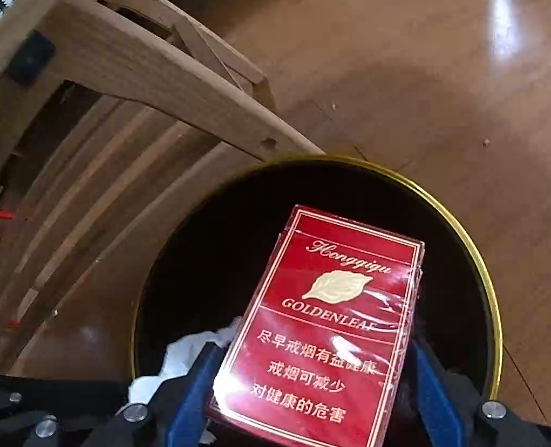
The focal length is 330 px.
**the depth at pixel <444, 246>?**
168 mm

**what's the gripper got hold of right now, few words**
a red Goldenleaf box

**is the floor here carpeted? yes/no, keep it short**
No, it looks like wood

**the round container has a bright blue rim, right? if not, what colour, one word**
Yellow

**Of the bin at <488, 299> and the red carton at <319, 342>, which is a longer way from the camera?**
the bin

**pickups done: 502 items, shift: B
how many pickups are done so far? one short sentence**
502 items have been picked up so far.

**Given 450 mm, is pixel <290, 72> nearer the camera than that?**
no

